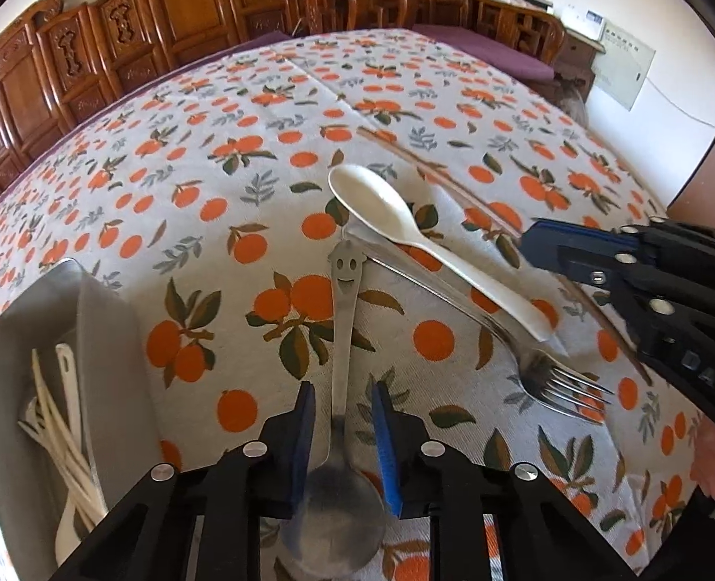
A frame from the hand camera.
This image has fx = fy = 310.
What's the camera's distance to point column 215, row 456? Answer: 0.116m
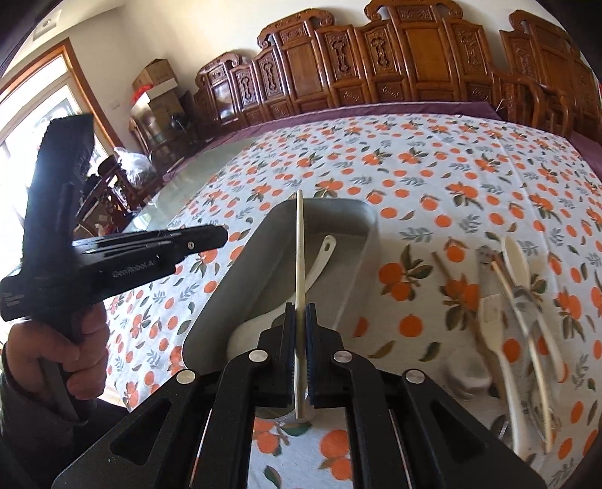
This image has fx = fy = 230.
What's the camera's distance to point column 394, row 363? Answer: 0.159m
